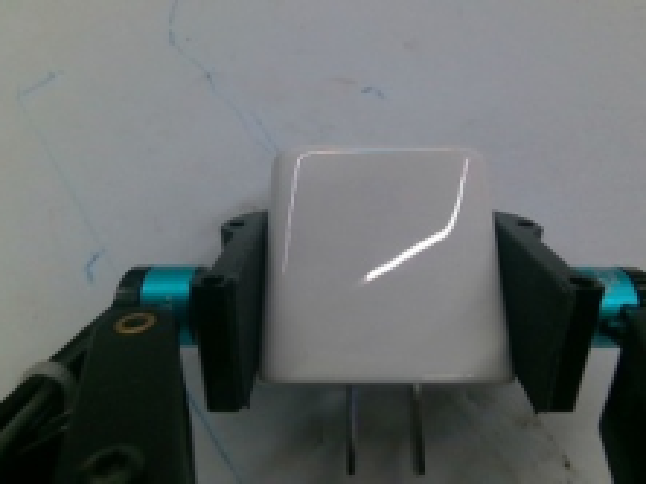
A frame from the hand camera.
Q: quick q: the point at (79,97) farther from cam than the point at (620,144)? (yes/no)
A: yes
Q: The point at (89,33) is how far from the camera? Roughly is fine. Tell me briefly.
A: I'd estimate 15 cm.
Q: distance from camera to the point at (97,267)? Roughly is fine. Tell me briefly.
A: Close to 12 cm.
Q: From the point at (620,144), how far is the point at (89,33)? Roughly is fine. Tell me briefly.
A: Estimated: 17 cm.
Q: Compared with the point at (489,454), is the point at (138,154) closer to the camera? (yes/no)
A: no
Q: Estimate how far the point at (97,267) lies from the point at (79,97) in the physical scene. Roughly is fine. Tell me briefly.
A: Straight line: 6 cm.
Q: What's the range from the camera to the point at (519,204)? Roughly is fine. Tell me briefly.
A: 12 cm or so.
